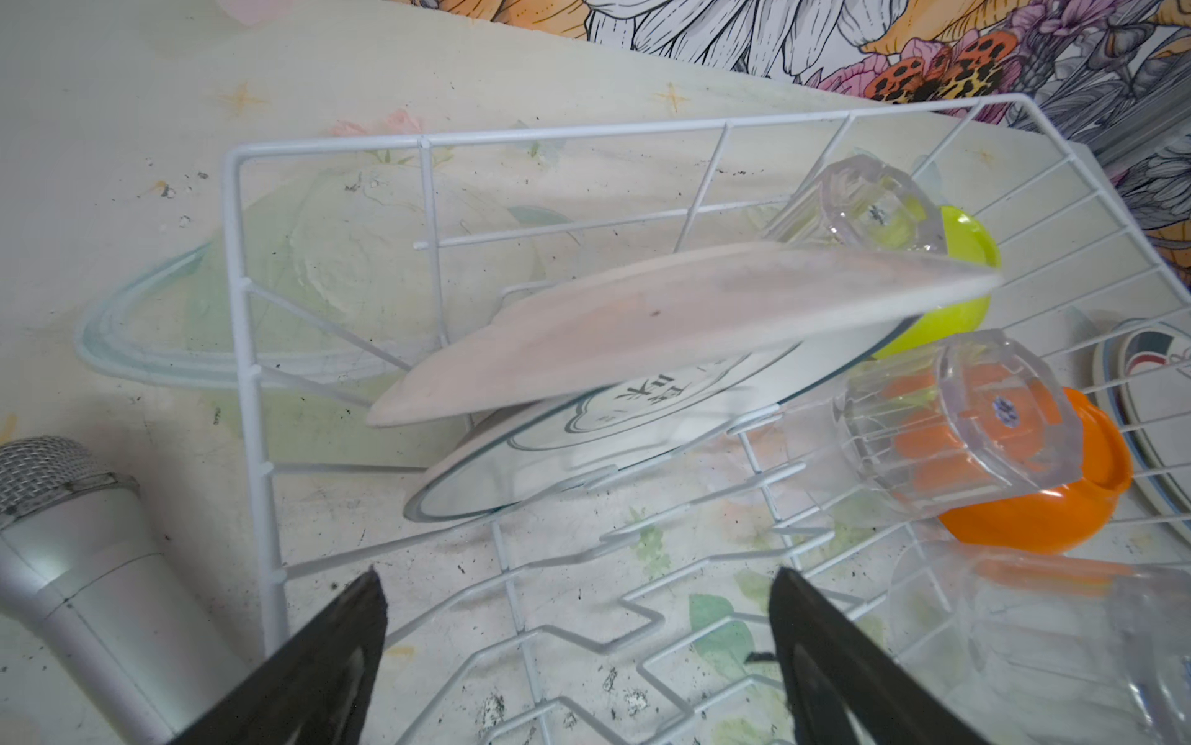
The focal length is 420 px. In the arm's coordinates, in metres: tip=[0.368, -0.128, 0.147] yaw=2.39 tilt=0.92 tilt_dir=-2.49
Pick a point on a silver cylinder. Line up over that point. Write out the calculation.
Silver cylinder: pixel (93, 588)
Going straight down, the gripper lands at: (519, 582)
Error right in the image: about -0.152 m
Error up in the image: about 0.000 m
Image right, in the arm's axes = (cos(yaw), sin(yaw)) = (cos(2.39), sin(2.39)) = (-0.731, 0.683)
Image up, in the arm's axes = (-sin(yaw), cos(yaw)) = (-0.683, -0.731)
Move = error right * image right + error up * image up = -0.152 * (-0.731, 0.683) + 0.000 * (-0.683, -0.731) = (0.111, -0.104) m
Goal = tip + move = (0.368, -0.128) + (0.111, -0.104) = (0.479, -0.232) m
Length of the move = sqrt(0.111^2 + (-0.104)^2) = 0.152 m
Lined up before moving (within 0.02 m)? 0.152 >= 0.02, so no
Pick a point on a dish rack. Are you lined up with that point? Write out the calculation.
Dish rack: pixel (812, 544)
Going straight down, the gripper lands at: (519, 582)
Error right in the image: about 0.176 m
Error up in the image: about 0.017 m
Image right, in the arm's axes = (cos(yaw), sin(yaw)) = (cos(2.39), sin(2.39)) = (-0.731, 0.683)
Image up, in the arm's axes = (-sin(yaw), cos(yaw)) = (-0.683, -0.731)
Move = error right * image right + error up * image up = 0.176 * (-0.731, 0.683) + 0.017 * (-0.683, -0.731) = (-0.140, 0.108) m
Goal = tip + move = (0.368, -0.128) + (-0.140, 0.108) = (0.228, -0.020) m
Length of the move = sqrt((-0.140)^2 + 0.108^2) = 0.177 m
Lined up (within 0.02 m)? 0.177 >= 0.02, so no
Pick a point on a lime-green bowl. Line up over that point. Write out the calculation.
Lime-green bowl: pixel (969, 241)
Going straight down, the gripper lands at: (519, 582)
Error right in the image: about 0.263 m
Error up in the image: about 0.177 m
Image right, in the arm's axes = (cos(yaw), sin(yaw)) = (cos(2.39), sin(2.39)) = (-0.731, 0.683)
Image up, in the arm's axes = (-sin(yaw), cos(yaw)) = (-0.683, -0.731)
Move = error right * image right + error up * image up = 0.263 * (-0.731, 0.683) + 0.177 * (-0.683, -0.731) = (-0.313, 0.050) m
Goal = tip + move = (0.368, -0.128) + (-0.313, 0.050) = (0.055, -0.078) m
Length of the move = sqrt((-0.313)^2 + 0.050^2) = 0.317 m
Lined up before moving (within 0.02 m)? 0.317 >= 0.02, so no
